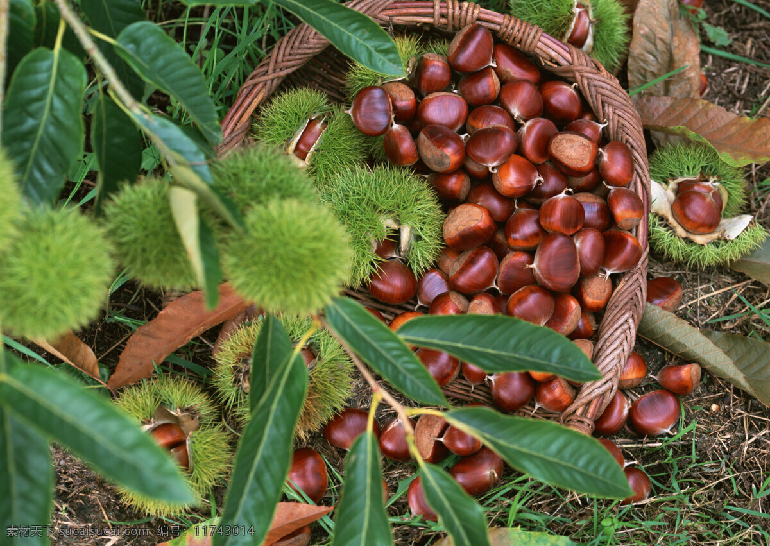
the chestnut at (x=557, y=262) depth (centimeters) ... 41.9
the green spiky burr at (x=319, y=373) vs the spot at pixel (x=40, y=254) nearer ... spot at pixel (x=40, y=254)
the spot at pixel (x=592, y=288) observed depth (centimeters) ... 44.0
